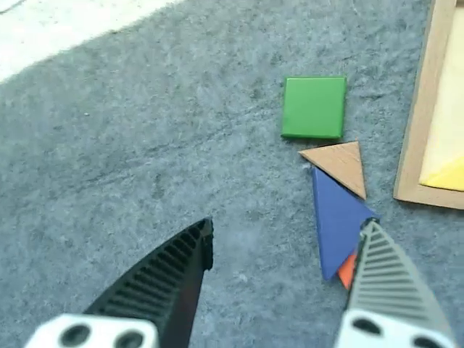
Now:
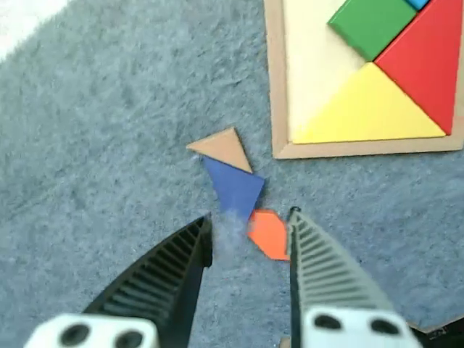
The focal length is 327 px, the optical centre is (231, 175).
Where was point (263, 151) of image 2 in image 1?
[384, 182]
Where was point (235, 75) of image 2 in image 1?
[378, 87]
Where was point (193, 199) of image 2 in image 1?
[286, 218]
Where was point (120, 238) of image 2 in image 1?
hidden
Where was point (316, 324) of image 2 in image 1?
on the gripper
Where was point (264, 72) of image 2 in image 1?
[410, 94]
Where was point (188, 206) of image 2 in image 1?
[277, 225]
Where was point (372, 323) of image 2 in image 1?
on the gripper
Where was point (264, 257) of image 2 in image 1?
hidden
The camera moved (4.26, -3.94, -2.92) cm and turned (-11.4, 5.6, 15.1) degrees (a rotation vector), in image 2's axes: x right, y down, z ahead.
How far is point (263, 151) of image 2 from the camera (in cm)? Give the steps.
In image 1: (384, 182)
Lens distortion: small
With the camera's turn undone = (384, 182) rotated by (11.4, -5.6, -15.1) degrees = (339, 82)
Shift in x = 339 - 263 = 76 px
Pixels from centre = 339 - 231 = 108 px
Depth = (focal length * move right - pixels from centre * move ahead) / shift = (327 * 4.26 - 108 * (-2.92)) / 76 = (1393.02 - (-315.36)) / 76 = 1708.38 / 76 = 22.5 cm
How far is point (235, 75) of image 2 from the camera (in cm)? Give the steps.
In image 1: (378, 87)
Lens distortion: small
With the camera's turn undone = (378, 87) rotated by (11.4, -5.6, -15.1) degrees = (315, -17)
Shift in y = -17 - 75 = -92 px
Pixels from centre = -17 - 175 = -192 px
Depth = (focal length * move down - pixels from centre * move ahead) / shift = (327 * (-3.94) - (-192) * (-2.92)) / (-92) = (-1288.38 - 560.64) / (-92) = -1849.02 / (-92) = 20.1 cm
